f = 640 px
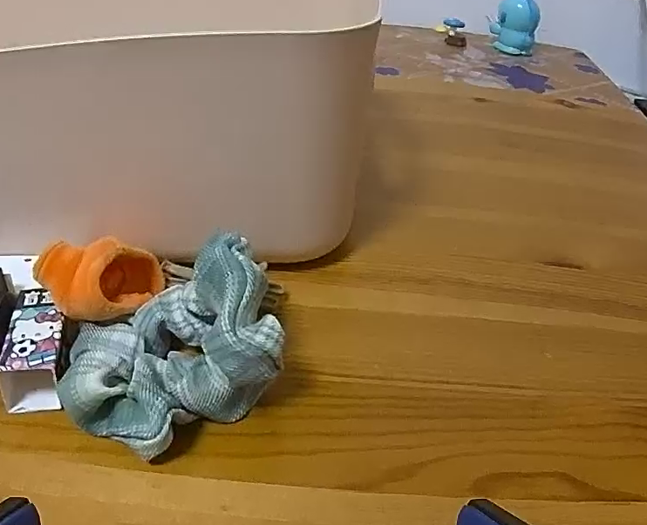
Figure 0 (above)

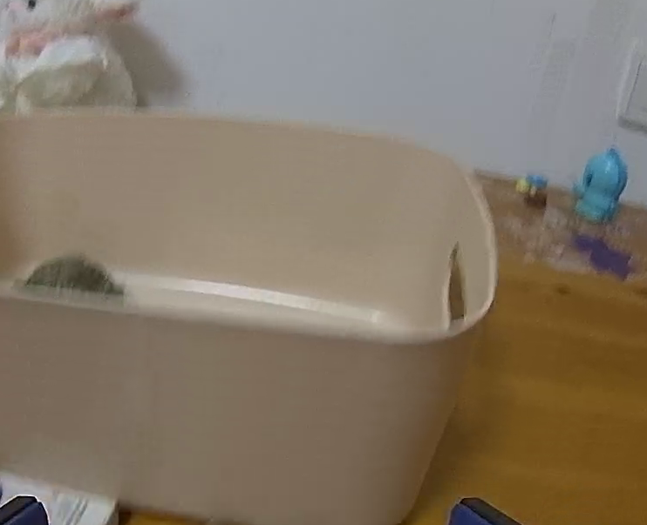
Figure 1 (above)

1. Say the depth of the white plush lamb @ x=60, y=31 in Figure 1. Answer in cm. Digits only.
55.7
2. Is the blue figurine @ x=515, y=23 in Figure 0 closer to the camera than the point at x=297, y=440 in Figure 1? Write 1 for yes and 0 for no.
0
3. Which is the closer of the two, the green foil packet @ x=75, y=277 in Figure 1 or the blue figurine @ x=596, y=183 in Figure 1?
green foil packet
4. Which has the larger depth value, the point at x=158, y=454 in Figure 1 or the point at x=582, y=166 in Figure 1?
point at x=582, y=166 in Figure 1
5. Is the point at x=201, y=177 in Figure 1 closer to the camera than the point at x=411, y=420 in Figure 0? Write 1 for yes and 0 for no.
0
